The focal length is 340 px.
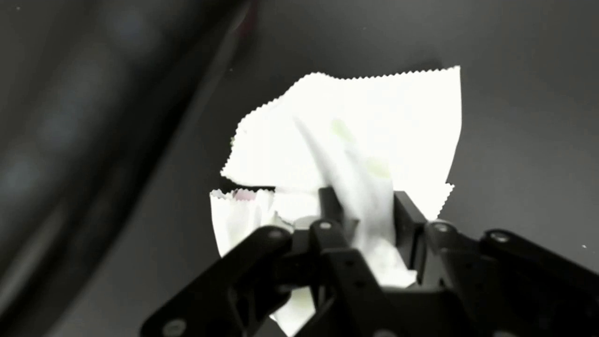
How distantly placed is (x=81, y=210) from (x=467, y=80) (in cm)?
23.5

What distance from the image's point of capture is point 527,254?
11.0cm

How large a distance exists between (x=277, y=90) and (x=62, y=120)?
0.126 m

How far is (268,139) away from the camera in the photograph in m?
0.183

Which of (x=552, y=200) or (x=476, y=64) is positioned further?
(x=552, y=200)

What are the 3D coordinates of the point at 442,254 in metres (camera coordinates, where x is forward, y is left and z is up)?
(0.102, -0.042, -0.025)

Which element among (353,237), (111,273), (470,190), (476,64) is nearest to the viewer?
(353,237)

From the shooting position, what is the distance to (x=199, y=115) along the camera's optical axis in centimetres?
19.6

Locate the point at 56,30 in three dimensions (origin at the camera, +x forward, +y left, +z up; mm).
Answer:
(182, 129, 74)

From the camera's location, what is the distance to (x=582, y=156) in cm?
19.9

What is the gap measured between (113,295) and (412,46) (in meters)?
0.253

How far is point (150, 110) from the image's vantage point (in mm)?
195

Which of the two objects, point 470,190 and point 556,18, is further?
point 470,190

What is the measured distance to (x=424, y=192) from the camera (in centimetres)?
19.1

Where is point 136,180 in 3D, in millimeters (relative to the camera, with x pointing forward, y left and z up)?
(208, 100, -6)

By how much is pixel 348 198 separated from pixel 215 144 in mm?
87

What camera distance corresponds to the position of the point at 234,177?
7.84 inches

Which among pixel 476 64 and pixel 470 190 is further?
pixel 470 190

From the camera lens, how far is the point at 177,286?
0.238 m

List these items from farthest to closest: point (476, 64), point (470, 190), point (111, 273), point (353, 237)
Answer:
point (111, 273)
point (470, 190)
point (476, 64)
point (353, 237)

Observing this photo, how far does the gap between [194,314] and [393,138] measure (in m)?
0.132

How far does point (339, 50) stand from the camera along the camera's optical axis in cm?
18.3

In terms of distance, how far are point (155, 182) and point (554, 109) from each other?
235 mm
